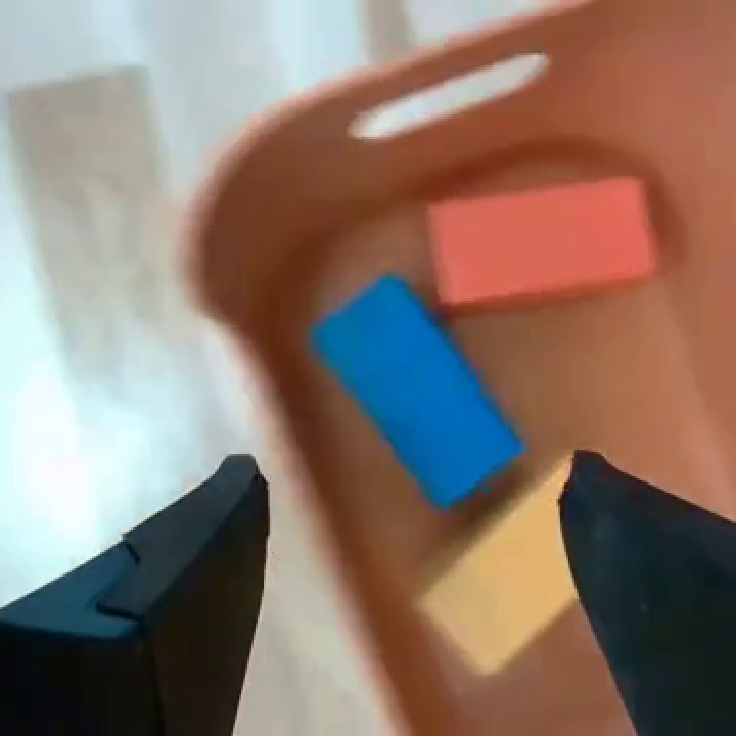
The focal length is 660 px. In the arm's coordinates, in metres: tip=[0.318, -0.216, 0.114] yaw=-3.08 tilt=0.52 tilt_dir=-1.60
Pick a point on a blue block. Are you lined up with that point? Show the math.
Blue block: pixel (411, 389)
Where the gripper would land: (368, 489)
Gap right in the image ≈ 0.010 m
Gap up in the image ≈ 0.026 m
Image right, in the arm's axes = (cos(yaw), sin(yaw)) = (cos(-3.08), sin(-3.08)) = (-0.998, -0.062)
Image up, in the arm's axes = (-sin(yaw), cos(yaw)) = (0.062, -0.998)
Move = gap right * image right + gap up * image up = 0.010 * (-0.998, -0.062) + 0.026 * (0.062, -0.998) = (-0.008, -0.027) m
New position = tip + move = (0.318, -0.216) + (-0.008, -0.027) = (0.310, -0.243) m
Length of the move = sqrt((-0.008)^2 + (-0.027)^2) = 0.028 m
Lined up (within 0.02 m)? 0.028 >= 0.02, so no
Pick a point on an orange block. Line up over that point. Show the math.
Orange block: pixel (497, 583)
Where the gripper would land: (368, 489)
Gap right in the image ≈ 0.033 m
Gap up in the image ≈ -0.025 m
Image right, in the arm's axes = (cos(yaw), sin(yaw)) = (cos(-3.08), sin(-3.08)) = (-0.998, -0.062)
Image up, in the arm's axes = (-sin(yaw), cos(yaw)) = (0.062, -0.998)
Move = gap right * image right + gap up * image up = 0.033 * (-0.998, -0.062) + (-0.025) * (0.062, -0.998) = (-0.034, 0.023) m
New position = tip + move = (0.318, -0.216) + (-0.034, 0.023) = (0.284, -0.193) m
Length of the move = sqrt((-0.034)^2 + 0.023^2) = 0.041 m
Lined up already (within 0.02 m)? 0.041 >= 0.02, so no
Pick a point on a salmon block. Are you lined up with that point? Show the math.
Salmon block: pixel (540, 242)
Where the gripper would land: (368, 489)
Gap right in the image ≈ 0.045 m
Gap up in the image ≈ 0.067 m
Image right, in the arm's axes = (cos(yaw), sin(yaw)) = (cos(-3.08), sin(-3.08)) = (-0.998, -0.062)
Image up, in the arm's axes = (-sin(yaw), cos(yaw)) = (0.062, -0.998)
Move = gap right * image right + gap up * image up = 0.045 * (-0.998, -0.062) + 0.067 * (0.062, -0.998) = (-0.041, -0.070) m
New position = tip + move = (0.318, -0.216) + (-0.041, -0.070) = (0.277, -0.286) m
Length of the move = sqrt((-0.041)^2 + (-0.070)^2) = 0.081 m
Lined up (within 0.02 m)? 0.081 >= 0.02, so no
